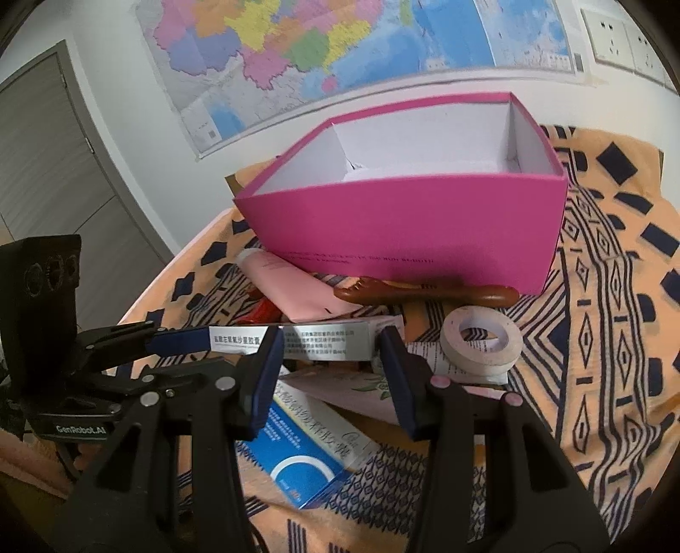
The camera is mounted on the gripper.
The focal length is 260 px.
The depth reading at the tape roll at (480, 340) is 161 mm.
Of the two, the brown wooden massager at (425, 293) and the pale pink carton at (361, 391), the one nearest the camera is the pale pink carton.
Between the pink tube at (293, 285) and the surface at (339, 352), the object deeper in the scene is the pink tube at (293, 285).
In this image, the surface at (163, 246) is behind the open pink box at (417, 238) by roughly 1096 mm.
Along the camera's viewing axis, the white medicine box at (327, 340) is 122 mm out.
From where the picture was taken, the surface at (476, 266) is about 175 mm away.
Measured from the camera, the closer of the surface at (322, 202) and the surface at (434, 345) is the surface at (434, 345).
